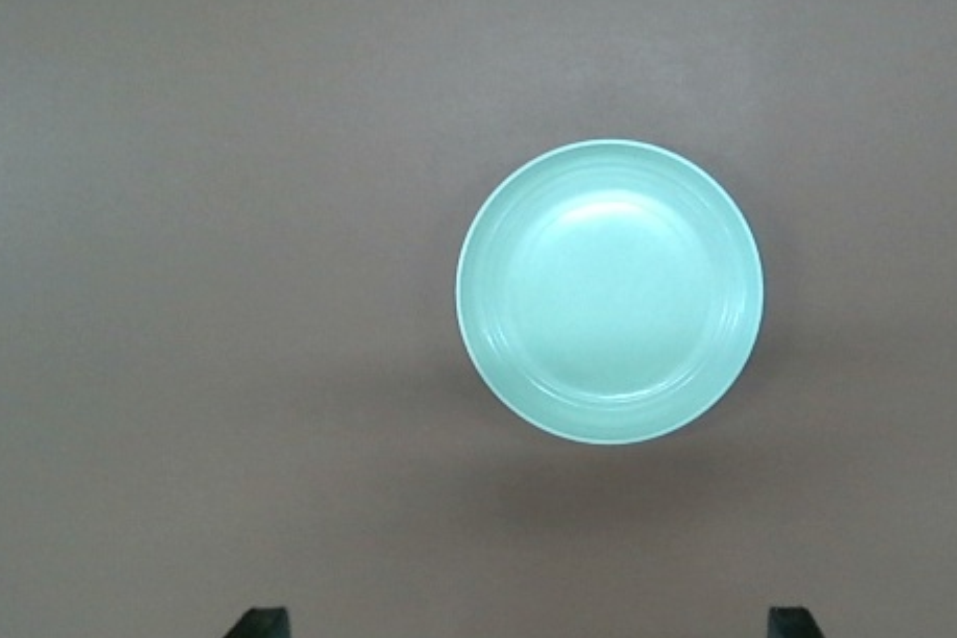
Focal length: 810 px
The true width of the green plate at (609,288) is 19.5 cm.
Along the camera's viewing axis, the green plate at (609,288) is 53.5 cm out.
